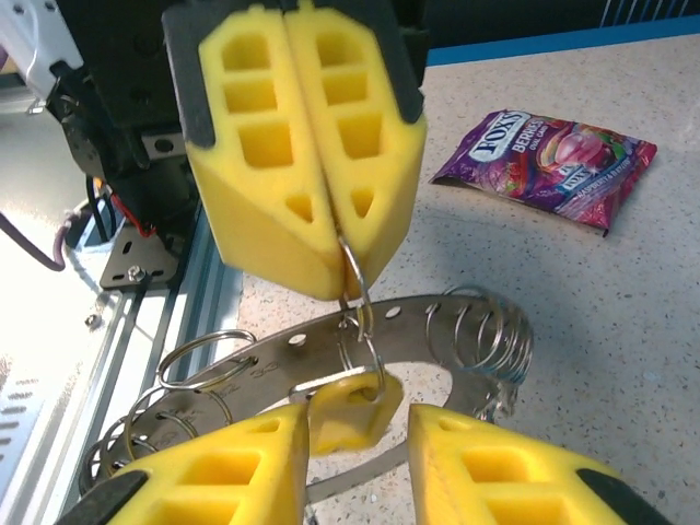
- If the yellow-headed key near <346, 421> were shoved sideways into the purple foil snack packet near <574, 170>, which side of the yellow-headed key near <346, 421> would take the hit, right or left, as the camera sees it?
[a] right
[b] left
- a
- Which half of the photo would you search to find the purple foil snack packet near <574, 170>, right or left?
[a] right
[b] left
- a
